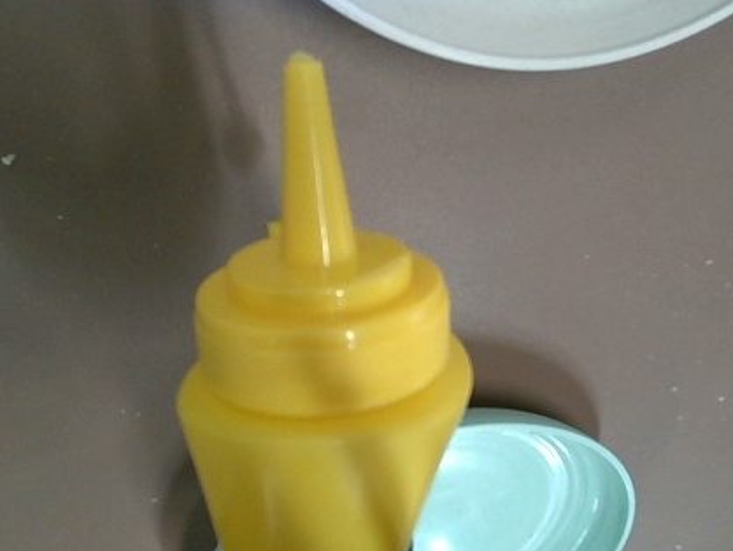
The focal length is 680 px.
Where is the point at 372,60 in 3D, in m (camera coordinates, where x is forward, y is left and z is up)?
(0.186, -0.002, 0.058)

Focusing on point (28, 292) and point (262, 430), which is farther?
point (28, 292)

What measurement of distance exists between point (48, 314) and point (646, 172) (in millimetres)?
197

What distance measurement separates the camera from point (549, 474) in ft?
0.988

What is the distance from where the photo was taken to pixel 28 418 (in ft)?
0.750

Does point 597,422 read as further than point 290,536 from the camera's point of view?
Yes

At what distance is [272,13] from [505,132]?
0.077 metres

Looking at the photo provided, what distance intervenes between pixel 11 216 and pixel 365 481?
0.145m

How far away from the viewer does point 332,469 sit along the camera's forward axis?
0.283 ft

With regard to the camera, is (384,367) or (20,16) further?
(20,16)

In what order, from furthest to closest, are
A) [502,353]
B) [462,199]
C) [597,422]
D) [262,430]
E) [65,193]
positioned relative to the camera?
[597,422] → [502,353] → [462,199] → [65,193] → [262,430]

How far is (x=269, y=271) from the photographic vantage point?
0.094m

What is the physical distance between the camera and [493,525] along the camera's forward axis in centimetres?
32.0

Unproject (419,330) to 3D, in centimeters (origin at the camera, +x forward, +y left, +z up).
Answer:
(9.0, -0.7, -0.7)

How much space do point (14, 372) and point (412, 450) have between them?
6.81 inches

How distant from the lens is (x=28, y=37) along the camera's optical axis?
166 mm

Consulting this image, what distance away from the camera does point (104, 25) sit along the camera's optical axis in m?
0.168

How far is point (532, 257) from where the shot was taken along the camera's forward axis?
23.7 cm

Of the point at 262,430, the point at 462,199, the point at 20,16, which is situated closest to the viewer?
the point at 262,430

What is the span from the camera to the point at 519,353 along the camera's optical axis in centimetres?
26.3

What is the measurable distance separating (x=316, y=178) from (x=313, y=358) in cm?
2.3

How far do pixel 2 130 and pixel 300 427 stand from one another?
0.443ft

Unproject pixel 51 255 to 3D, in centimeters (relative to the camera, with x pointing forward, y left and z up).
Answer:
(19.8, 8.9, 0.6)
